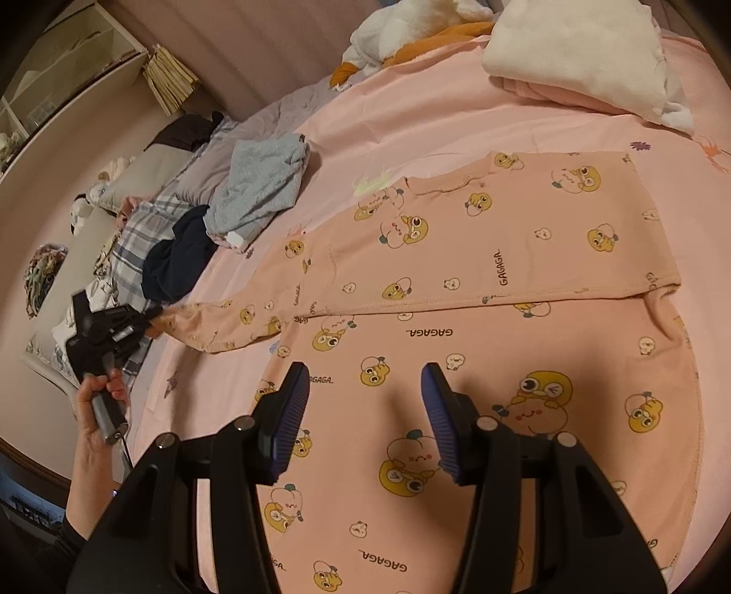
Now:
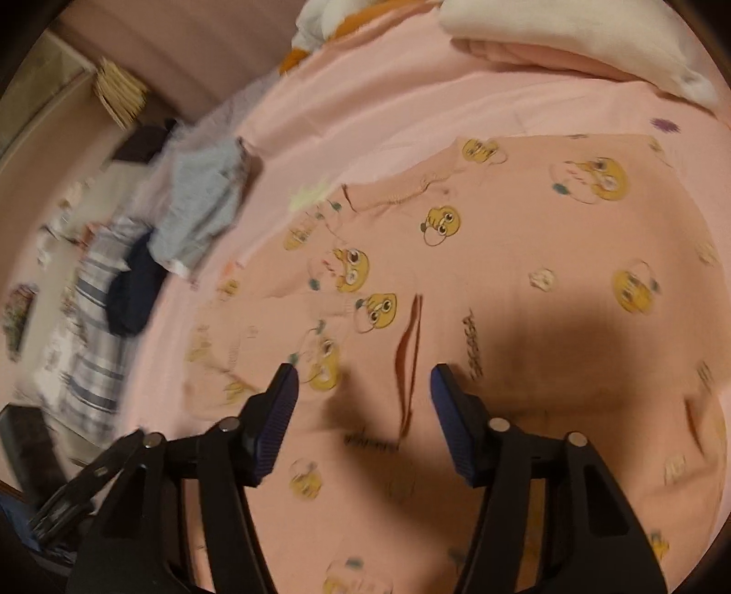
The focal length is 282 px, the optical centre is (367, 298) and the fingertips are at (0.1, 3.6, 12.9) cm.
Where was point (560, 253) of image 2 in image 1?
[554, 220]
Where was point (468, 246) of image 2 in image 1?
[496, 216]
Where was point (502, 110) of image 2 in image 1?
[524, 134]
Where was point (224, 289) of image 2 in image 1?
[292, 248]
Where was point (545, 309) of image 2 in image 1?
[545, 248]
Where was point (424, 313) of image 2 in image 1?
[467, 254]
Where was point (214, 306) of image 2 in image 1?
[277, 264]
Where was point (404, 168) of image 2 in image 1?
[451, 170]
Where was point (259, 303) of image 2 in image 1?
[331, 255]
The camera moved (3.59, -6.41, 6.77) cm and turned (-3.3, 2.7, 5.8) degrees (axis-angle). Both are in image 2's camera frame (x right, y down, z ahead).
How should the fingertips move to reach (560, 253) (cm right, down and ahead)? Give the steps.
Match in image 1: (554, 220)
Lens distortion: too large to triangulate
Depth by eye: about 11.4 cm
Right of the camera: about 9.6 cm
Down from the camera: about -2.2 cm
From the fingertips = (right, down, depth) - fingertips = (9.6, -2.2, 11.4) - (0.1, 3.6, 12.9) = (9.5, -5.8, -1.5) cm
Would the fingertips close on that exact spot? no
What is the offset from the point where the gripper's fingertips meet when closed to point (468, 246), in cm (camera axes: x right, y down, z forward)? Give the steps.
Match in image 1: (496, 216)
Lens distortion: too large to triangulate
Depth by eye: about 14.8 cm
Right of the camera: about 5.6 cm
Down from the camera: about -2.9 cm
From the fingertips = (right, down, depth) - fingertips = (5.6, -2.9, 14.8) - (0.1, 3.6, 12.9) = (5.5, -6.5, 1.9) cm
Would the fingertips close on that exact spot? no
